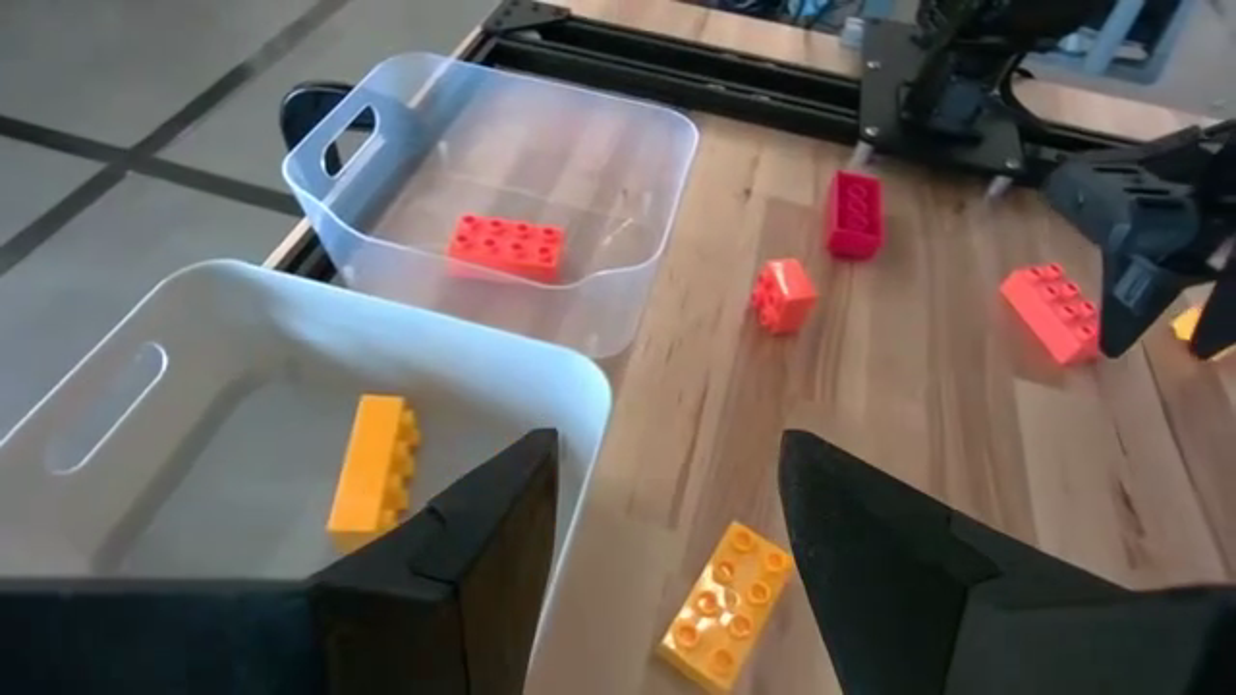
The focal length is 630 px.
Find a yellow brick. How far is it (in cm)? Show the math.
Location: (373, 464)
Endpoints: (342, 466), (410, 482)
Size in pixels = sqrt((410 - 342)**2 + (482 - 466)**2) = 70 px
True size ~ 3.0 cm
Depth = focal length * true size / size in pixels = 630 * 3.0 / 70 = 27.0 cm
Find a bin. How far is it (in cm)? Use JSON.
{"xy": [230, 367], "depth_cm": 29.7}
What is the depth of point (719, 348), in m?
0.364
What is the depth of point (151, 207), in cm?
152.1
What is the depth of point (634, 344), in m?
0.360
